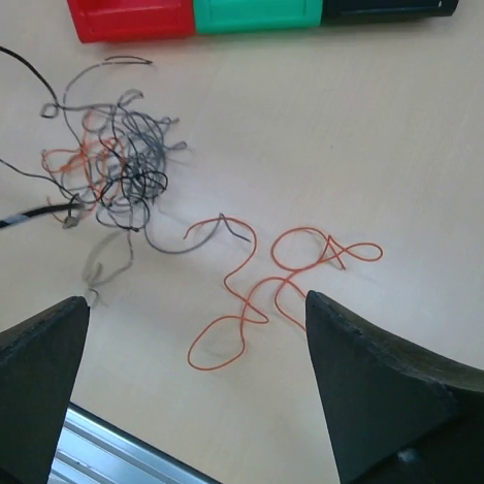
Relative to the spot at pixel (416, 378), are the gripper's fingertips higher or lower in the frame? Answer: In the frame, the gripper's fingertips appear higher than the spot at pixel (416, 378).
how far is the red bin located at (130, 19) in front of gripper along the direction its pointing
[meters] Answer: It's 0.345 meters.
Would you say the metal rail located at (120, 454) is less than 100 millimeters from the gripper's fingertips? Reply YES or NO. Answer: NO
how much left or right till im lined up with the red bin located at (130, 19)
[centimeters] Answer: Roughly 7.0 centimeters left.
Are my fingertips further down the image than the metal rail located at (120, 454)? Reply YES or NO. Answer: NO.
